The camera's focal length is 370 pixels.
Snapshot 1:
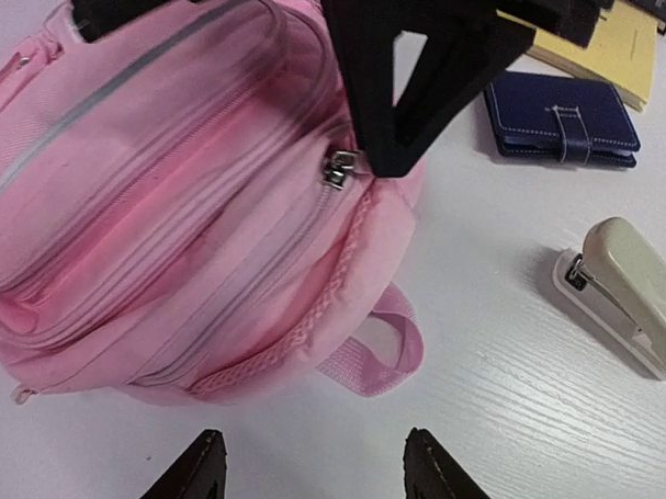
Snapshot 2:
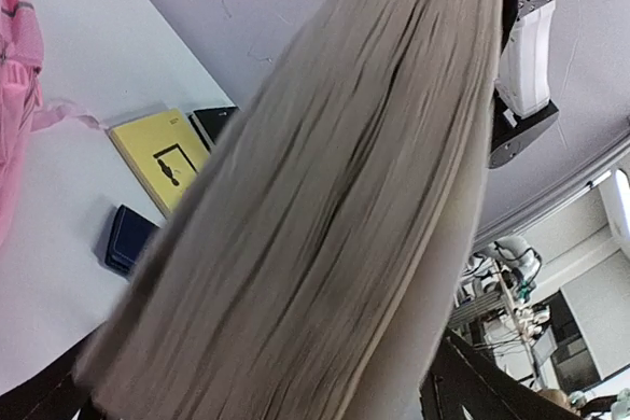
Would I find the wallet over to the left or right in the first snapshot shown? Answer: right
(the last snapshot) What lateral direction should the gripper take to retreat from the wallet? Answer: right
